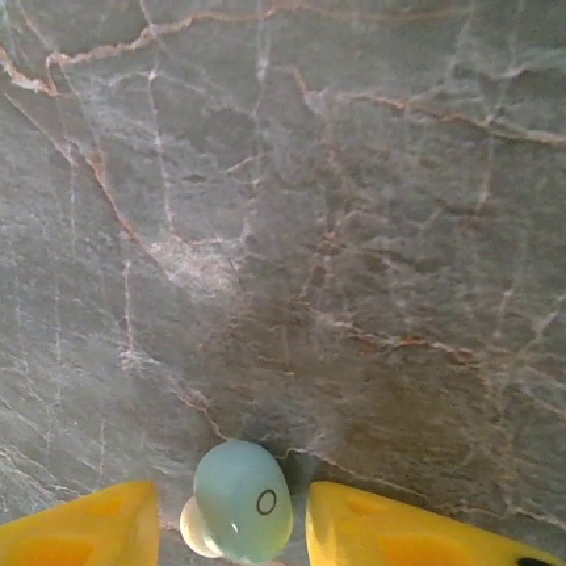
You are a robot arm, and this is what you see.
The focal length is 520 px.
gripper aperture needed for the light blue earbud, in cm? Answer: 1.7 centimeters
